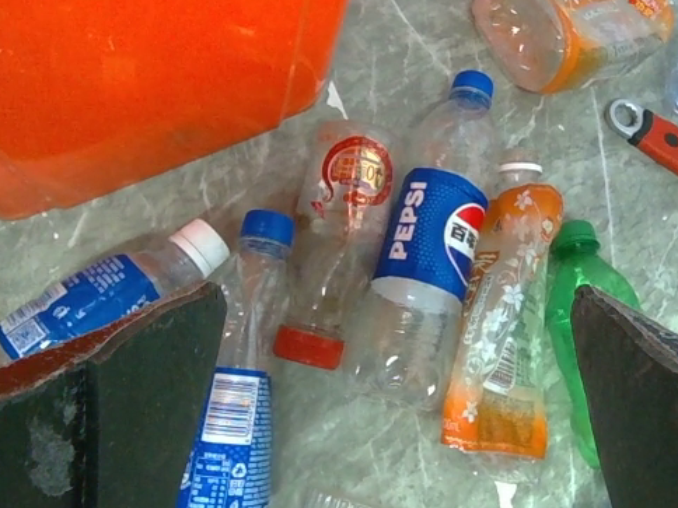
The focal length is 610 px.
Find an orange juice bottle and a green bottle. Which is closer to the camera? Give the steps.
Orange juice bottle: at (493, 412), depth ≈ 35.6 cm
Green bottle: at (576, 265), depth ≈ 40.5 cm
Compare the depths: 35.6 < 40.5
Closer to the camera: orange juice bottle
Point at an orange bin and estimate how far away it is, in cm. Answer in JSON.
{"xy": [86, 27], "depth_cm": 23.8}
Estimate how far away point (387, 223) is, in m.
0.37
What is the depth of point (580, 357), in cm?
14.1
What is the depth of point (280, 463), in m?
0.35
